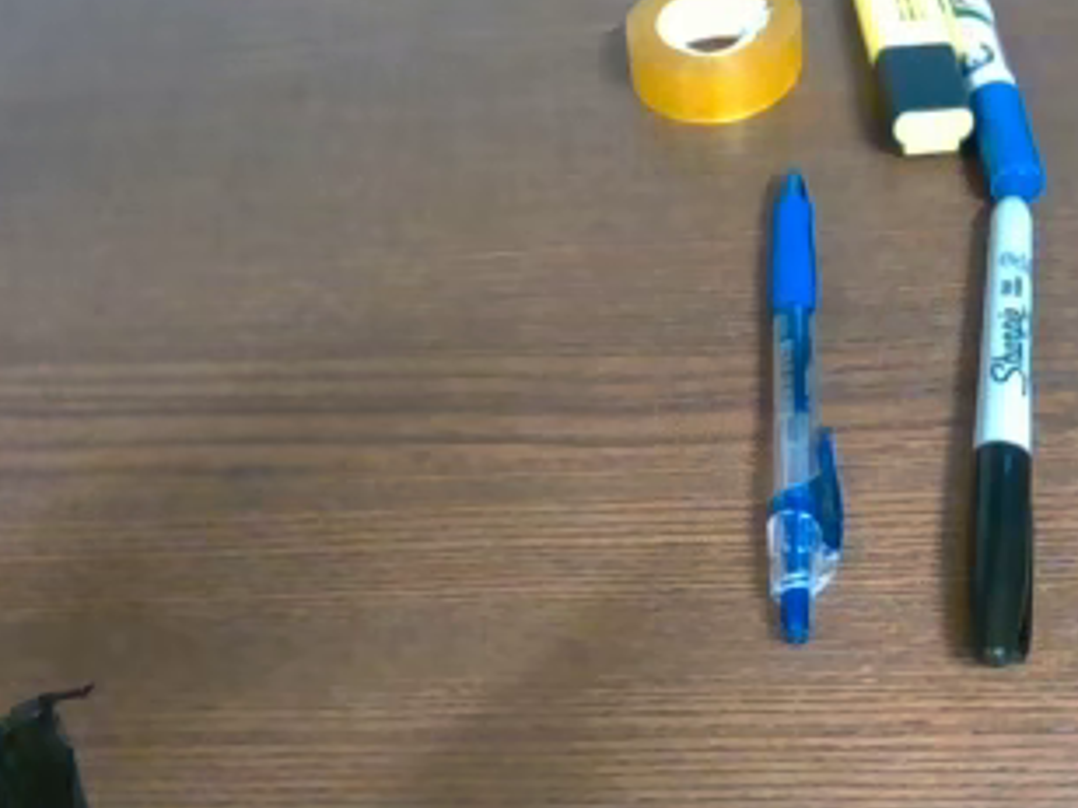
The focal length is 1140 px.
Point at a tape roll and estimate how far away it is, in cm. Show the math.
Position in the image: (712, 29)
Opposite edges: (628, 48), (799, 48)
Size in the image = 799 - 628 = 171 px
Real size ≈ 5.3 cm
Distance = focal length * real size / size in the image = 1140 * 5.3 / 171 = 35.3 cm
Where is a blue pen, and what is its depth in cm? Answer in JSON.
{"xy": [806, 501], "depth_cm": 24.6}
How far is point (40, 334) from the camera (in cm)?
31.4
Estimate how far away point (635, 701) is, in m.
0.23
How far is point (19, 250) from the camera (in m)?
0.34
